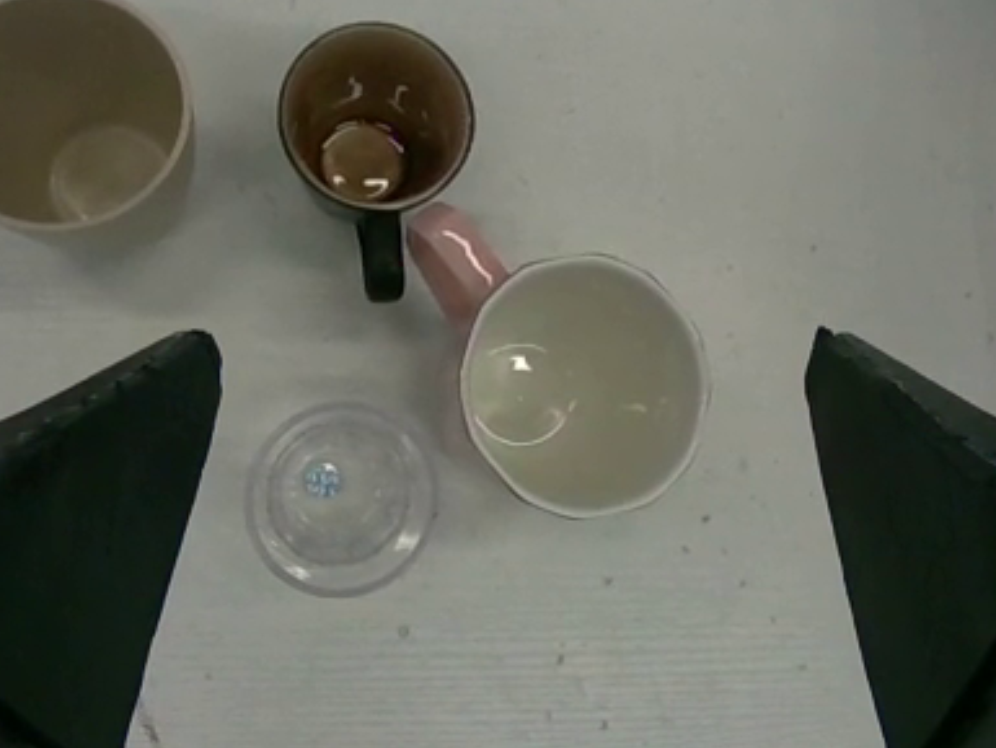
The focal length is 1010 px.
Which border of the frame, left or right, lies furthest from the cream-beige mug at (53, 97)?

right

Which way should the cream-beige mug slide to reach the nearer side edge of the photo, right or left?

left

